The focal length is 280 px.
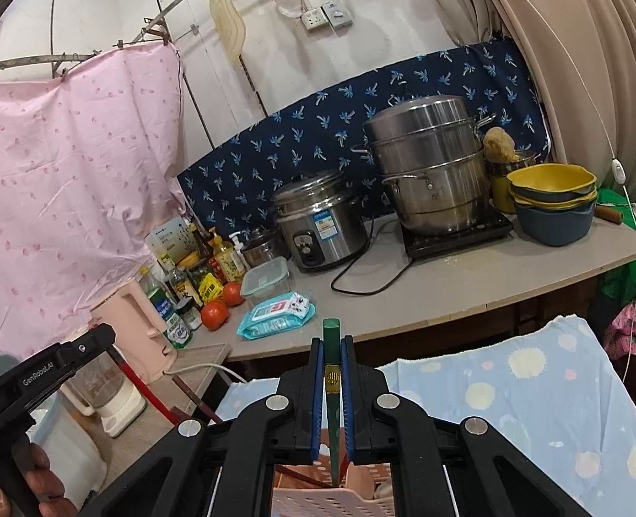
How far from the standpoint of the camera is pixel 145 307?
0.56 m

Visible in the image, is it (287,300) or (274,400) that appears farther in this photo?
(287,300)

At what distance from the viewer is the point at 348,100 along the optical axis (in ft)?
2.79

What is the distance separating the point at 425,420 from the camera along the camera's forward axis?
0.06 meters

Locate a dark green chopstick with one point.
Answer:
[332,422]

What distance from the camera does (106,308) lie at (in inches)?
20.50

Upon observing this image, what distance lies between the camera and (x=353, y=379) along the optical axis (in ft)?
0.29

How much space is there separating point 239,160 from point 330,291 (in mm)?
658

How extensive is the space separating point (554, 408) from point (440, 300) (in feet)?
1.00

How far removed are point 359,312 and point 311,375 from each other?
0.50 m

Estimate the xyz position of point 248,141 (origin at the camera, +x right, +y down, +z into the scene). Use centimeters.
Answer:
(-26.3, -44.0, 98.5)

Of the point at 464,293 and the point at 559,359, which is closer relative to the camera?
the point at 559,359

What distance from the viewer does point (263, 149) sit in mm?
989

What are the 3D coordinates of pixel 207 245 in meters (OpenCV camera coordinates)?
(-0.431, -0.054, 1.056)

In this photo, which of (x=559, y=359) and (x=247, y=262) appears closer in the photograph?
(x=559, y=359)

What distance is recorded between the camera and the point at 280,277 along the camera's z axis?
75.5cm

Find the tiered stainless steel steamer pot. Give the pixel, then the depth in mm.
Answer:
[428,171], 558 mm

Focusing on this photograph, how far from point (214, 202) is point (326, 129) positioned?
56.5 centimetres

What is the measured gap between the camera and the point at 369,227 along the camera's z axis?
1023 mm
